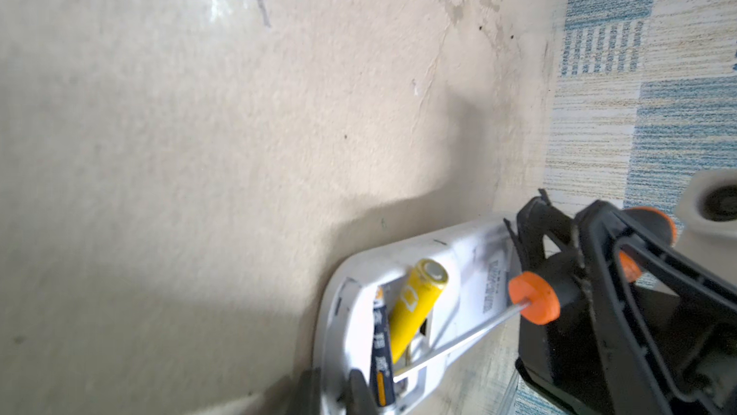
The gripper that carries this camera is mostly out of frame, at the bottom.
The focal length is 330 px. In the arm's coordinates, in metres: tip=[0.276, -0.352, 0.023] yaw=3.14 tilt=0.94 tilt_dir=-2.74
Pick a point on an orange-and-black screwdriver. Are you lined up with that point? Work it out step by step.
Orange-and-black screwdriver: pixel (534, 303)
Going straight down, the gripper lands at: (305, 377)
Gap right in the picture ≈ 0.078 m
Gap up in the picture ≈ 0.008 m
Picture right, in the arm's axes = (cos(yaw), sin(yaw)) = (cos(3.14), sin(3.14)) = (-1.000, 0.002)
Picture up, in the arm's axes = (-sin(yaw), cos(yaw)) = (-0.002, -1.000)
Move = gap right × picture right + gap up × picture up = 0.078 × (-1.000, 0.002) + 0.008 × (-0.002, -1.000) = (-0.078, -0.008) m
New position = tip + move = (0.276, -0.352) + (-0.078, -0.008) = (0.198, -0.360) m
Distance to move = √((-0.078)² + (-0.008)²) = 0.078 m
Lined up (within 0.02 m)? 0.078 ≥ 0.02, so no
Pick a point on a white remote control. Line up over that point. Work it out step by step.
White remote control: pixel (388, 272)
Going straight down, the gripper lands at: (305, 377)
Gap right in the picture ≈ 0.020 m
Gap up in the picture ≈ 0.029 m
Picture right, in the arm's axes = (cos(yaw), sin(yaw)) = (cos(3.14), sin(3.14)) = (-1.000, 0.002)
Picture up, in the arm's axes = (-sin(yaw), cos(yaw)) = (-0.002, -1.000)
Move = gap right × picture right + gap up × picture up = 0.020 × (-1.000, 0.002) + 0.029 × (-0.002, -1.000) = (-0.020, -0.029) m
New position = tip + move = (0.276, -0.352) + (-0.020, -0.029) = (0.256, -0.381) m
Distance to move = √((-0.020)² + (-0.029)²) = 0.035 m
Lined up before the move (within 0.02 m)? 0.035 ≥ 0.02, so no
